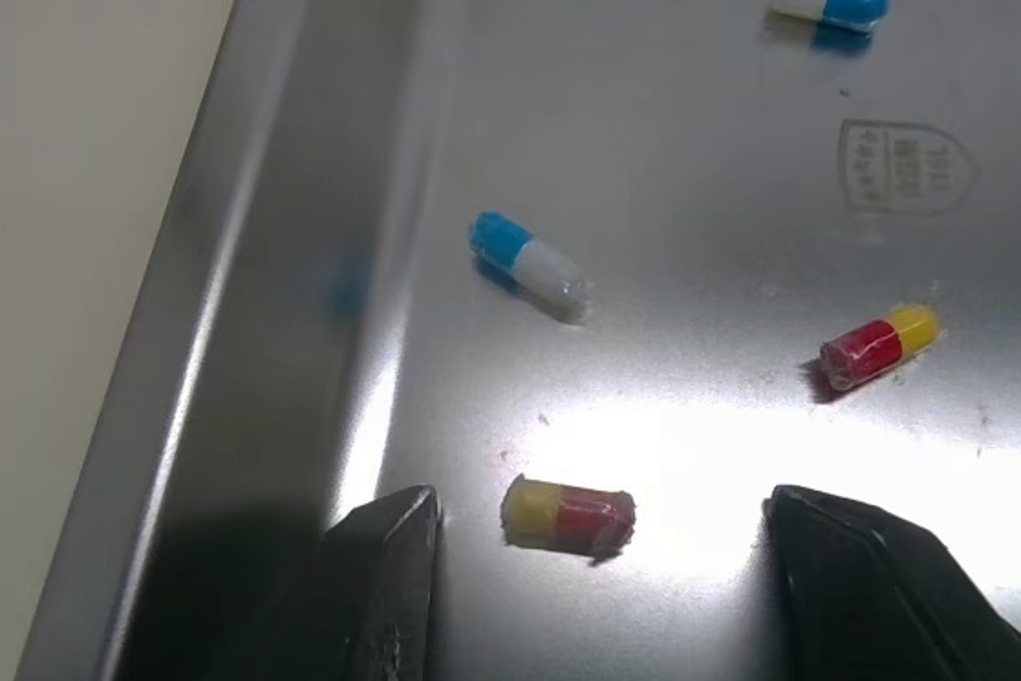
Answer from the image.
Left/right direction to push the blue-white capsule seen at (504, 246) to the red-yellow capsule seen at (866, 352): right.
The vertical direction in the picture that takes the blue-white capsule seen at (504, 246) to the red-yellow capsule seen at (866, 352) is down.
